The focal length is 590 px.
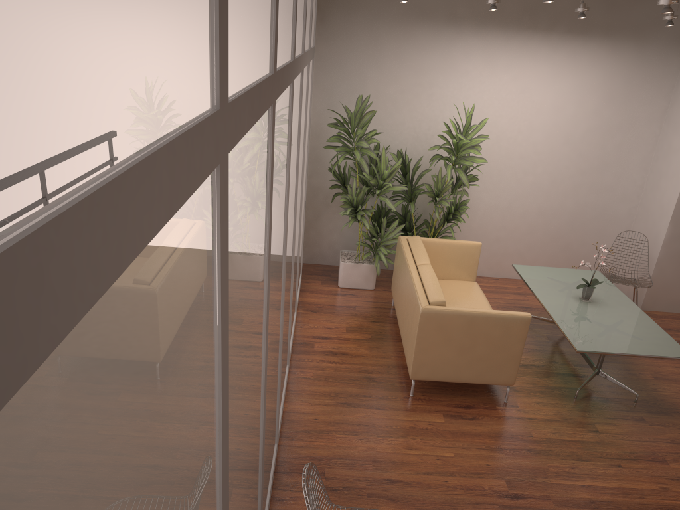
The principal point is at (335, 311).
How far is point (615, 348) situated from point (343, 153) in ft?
10.8

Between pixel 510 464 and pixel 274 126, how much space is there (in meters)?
3.00

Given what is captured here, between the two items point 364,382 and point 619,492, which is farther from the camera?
point 364,382

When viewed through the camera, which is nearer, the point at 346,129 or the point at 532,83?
the point at 346,129

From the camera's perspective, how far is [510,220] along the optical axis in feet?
23.2

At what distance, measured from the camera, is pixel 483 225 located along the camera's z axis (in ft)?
23.3

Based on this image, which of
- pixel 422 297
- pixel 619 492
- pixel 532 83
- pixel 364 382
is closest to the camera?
pixel 619 492

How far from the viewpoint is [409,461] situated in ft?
13.3

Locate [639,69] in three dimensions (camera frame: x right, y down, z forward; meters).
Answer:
(3.29, -2.63, 6.36)

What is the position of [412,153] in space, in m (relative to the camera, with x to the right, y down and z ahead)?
(0.88, -1.83, 6.74)

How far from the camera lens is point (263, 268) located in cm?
217

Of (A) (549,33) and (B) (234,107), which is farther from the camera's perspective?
(A) (549,33)

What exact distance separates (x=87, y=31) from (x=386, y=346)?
511 cm

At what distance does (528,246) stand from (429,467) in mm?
4098

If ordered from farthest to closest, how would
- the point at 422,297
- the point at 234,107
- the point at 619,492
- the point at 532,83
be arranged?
1. the point at 532,83
2. the point at 422,297
3. the point at 619,492
4. the point at 234,107

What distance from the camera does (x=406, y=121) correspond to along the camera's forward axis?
659cm

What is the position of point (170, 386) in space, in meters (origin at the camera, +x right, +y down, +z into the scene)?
(-0.25, 0.11, 0.87)

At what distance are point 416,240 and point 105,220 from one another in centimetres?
540

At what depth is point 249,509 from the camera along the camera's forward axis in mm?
2301

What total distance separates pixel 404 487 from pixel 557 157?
466 cm

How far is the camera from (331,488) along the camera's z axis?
376cm

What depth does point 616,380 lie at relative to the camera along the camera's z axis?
16.6 ft

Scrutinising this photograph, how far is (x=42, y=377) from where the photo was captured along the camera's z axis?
456mm
